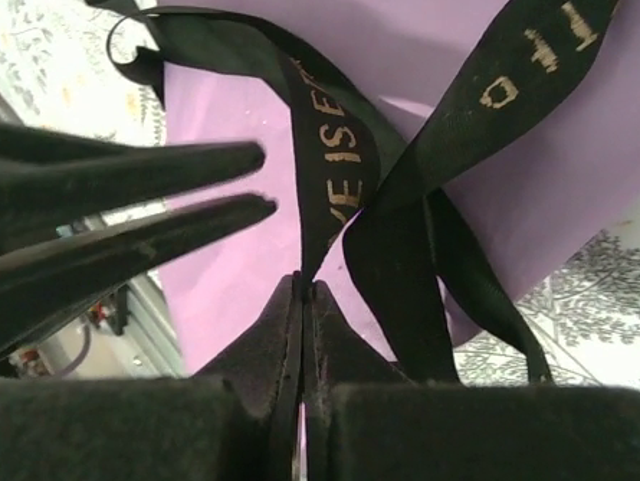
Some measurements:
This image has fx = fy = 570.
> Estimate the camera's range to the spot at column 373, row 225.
approx. 15.5 cm
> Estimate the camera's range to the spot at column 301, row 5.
approx. 20.1 cm
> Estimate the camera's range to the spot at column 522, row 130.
approx. 12.7 cm
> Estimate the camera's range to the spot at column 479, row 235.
approx. 17.5 cm
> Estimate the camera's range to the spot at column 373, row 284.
approx. 16.0 cm
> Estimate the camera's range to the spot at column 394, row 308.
approx. 16.2 cm
